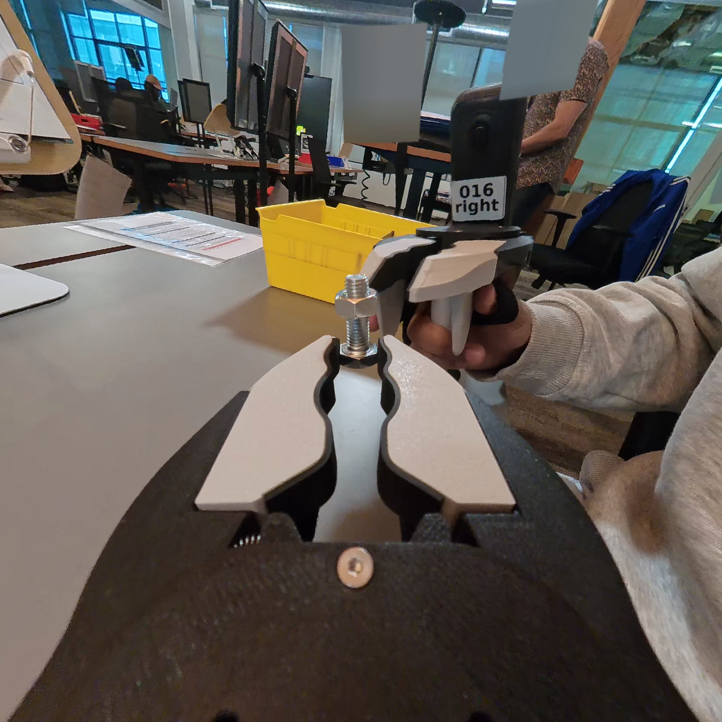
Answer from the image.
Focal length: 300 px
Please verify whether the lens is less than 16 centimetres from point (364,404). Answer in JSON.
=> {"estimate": false}
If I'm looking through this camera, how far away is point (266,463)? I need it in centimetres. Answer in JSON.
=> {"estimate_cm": 7.2}
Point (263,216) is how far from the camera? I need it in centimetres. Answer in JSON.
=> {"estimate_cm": 39.6}
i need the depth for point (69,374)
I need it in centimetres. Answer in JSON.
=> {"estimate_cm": 24.0}
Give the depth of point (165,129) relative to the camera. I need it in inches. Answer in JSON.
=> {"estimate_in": 134.3}
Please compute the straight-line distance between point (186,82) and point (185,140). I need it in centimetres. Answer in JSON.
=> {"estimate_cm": 94.5}
